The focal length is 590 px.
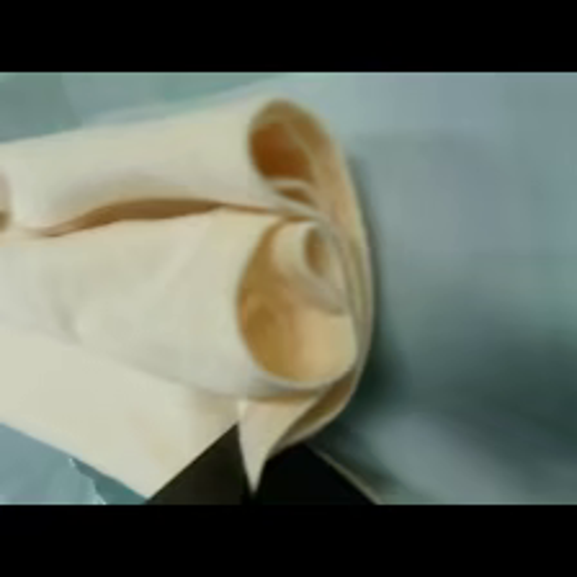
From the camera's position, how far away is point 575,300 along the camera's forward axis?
0.110 metres

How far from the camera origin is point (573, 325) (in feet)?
0.370

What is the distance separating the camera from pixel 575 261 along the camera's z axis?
107 mm
